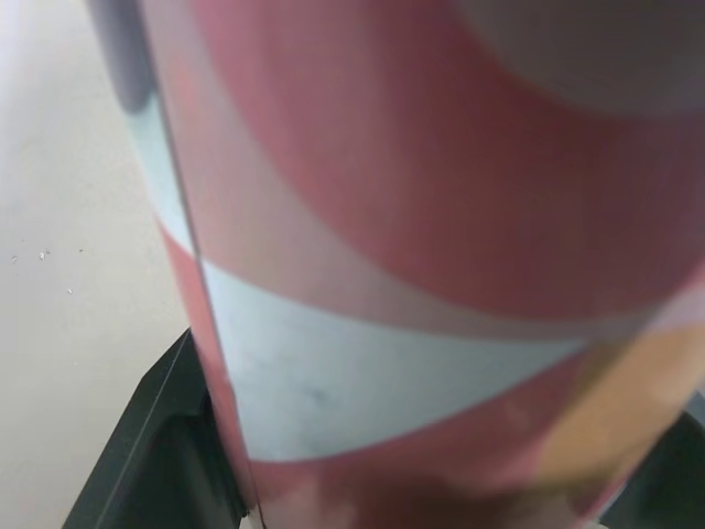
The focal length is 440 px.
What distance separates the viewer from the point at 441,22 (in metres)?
0.040

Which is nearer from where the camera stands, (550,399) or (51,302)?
(550,399)

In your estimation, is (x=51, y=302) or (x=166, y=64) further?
(x=51, y=302)

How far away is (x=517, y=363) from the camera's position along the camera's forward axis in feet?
0.177

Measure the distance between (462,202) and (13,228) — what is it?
147 mm

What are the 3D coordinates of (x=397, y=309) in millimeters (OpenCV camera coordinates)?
(5, 6, 51)

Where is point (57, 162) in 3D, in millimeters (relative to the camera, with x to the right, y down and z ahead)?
(-98, -32, 142)

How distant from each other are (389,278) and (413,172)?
0.012 m

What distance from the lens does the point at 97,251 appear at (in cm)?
13.1

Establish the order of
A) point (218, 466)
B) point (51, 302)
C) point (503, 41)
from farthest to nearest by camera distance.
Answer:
point (51, 302) → point (218, 466) → point (503, 41)

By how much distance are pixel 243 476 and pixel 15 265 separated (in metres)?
0.110

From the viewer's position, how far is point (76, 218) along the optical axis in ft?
0.444

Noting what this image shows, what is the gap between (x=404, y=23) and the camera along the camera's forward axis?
0.040m

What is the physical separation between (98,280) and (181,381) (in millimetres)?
80

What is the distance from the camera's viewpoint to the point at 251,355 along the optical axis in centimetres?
5.9

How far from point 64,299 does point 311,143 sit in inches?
4.57

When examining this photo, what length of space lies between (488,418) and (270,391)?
0.097 ft

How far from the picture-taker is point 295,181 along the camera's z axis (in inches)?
1.88

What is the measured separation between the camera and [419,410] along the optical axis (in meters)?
0.057

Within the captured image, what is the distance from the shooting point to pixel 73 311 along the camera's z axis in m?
0.124

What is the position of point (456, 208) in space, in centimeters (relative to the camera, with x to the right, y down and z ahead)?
(1.1, -0.6, 4.6)

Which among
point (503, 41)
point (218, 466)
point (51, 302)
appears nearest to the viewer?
point (503, 41)

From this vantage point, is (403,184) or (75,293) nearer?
(403,184)
